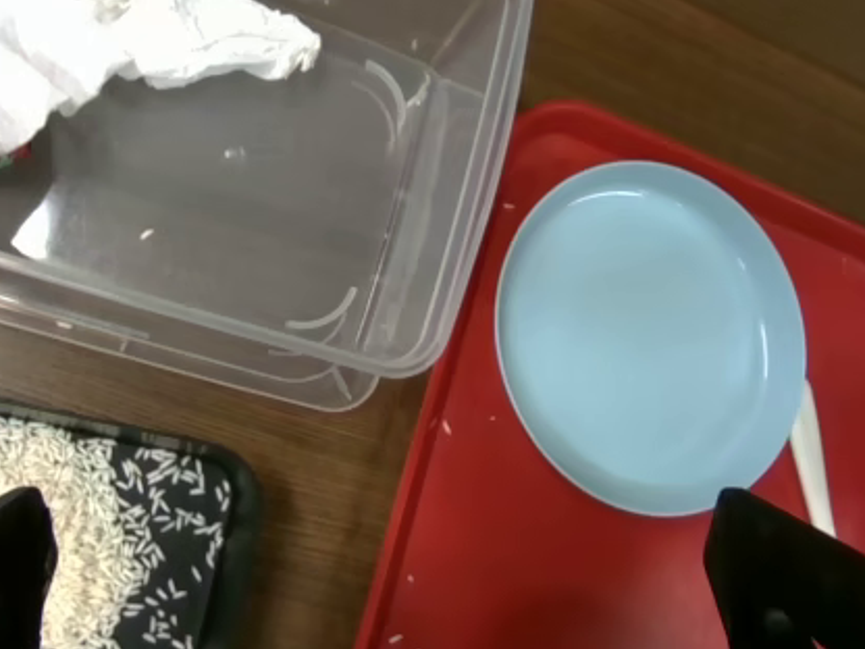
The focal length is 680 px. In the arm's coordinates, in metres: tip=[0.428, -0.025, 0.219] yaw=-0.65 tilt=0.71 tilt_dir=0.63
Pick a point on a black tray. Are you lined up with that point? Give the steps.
Black tray: pixel (211, 616)
Going straight down, the gripper lands at: (265, 459)
Offset right in the image ≈ -0.021 m
Offset up in the image ≈ -0.067 m
Image right, in the arm's axes = (cos(yaw), sin(yaw)) = (cos(-0.65), sin(-0.65)) = (0.796, -0.605)
Image up, in the arm's axes = (-sin(yaw), cos(yaw)) = (0.605, 0.796)
Move = offset right * image right + offset up * image up = -0.021 * (0.796, -0.605) + (-0.067) * (0.605, 0.796) = (-0.057, -0.041) m
Target = tip + move = (0.428, -0.025) + (-0.057, -0.041) = (0.371, -0.066) m
Distance to move = sqrt((-0.057)^2 + (-0.041)^2) = 0.070 m
Lined up (within 0.02 m)? 0.070 >= 0.02, so no
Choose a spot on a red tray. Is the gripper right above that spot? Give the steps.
Red tray: pixel (525, 573)
Going straight down, the gripper lands at: (265, 459)
Offset right in the image ≈ 0.128 m
Offset up in the image ≈ -0.054 m
Image right, in the arm's axes = (cos(yaw), sin(yaw)) = (cos(-0.65), sin(-0.65)) = (0.796, -0.605)
Image up, in the arm's axes = (-sin(yaw), cos(yaw)) = (0.605, 0.796)
Move = offset right * image right + offset up * image up = 0.128 * (0.796, -0.605) + (-0.054) * (0.605, 0.796) = (0.069, -0.120) m
Target = tip + move = (0.428, -0.025) + (0.069, -0.120) = (0.497, -0.145) m
Distance to move = sqrt(0.069^2 + (-0.120)^2) = 0.138 m
Lined up (within 0.02 m)? 0.138 >= 0.02, so no
